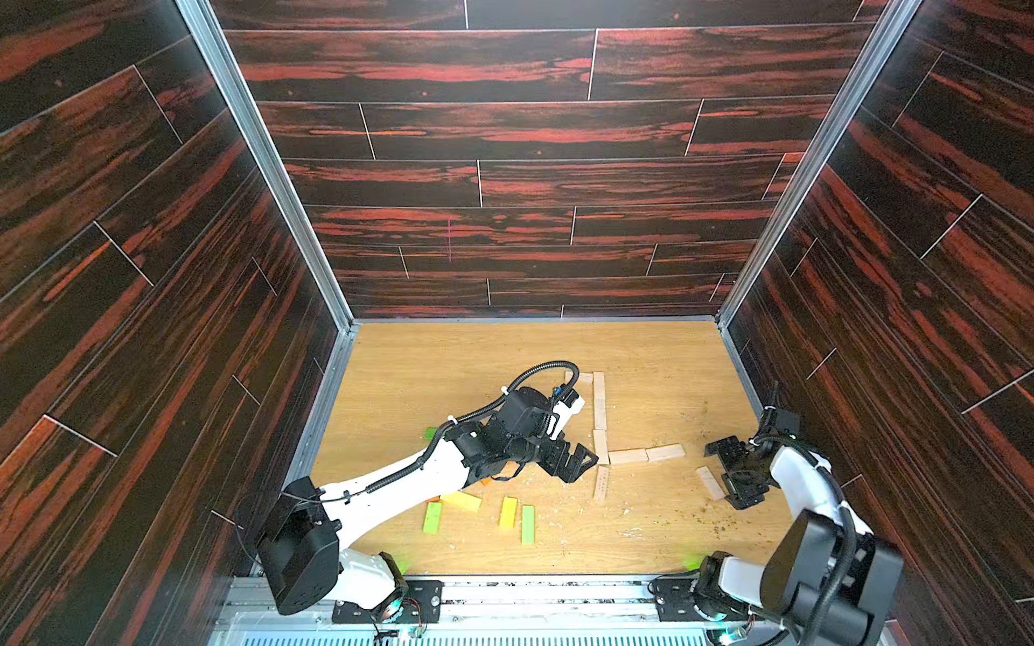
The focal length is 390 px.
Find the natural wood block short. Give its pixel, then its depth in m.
(619, 456), 0.910 m
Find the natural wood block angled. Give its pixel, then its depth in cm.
(666, 451), 95.7 cm
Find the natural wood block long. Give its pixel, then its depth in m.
(599, 378), 1.066 m
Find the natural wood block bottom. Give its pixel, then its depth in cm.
(601, 484), 88.3 cm
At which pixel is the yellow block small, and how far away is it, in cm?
(507, 520), 83.7 cm
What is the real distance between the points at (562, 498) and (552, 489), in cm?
2.9
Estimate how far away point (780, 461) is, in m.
0.597
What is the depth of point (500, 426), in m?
0.594
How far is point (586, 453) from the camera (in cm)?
64.9
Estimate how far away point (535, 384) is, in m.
1.077
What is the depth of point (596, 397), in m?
1.028
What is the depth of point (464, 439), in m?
0.568
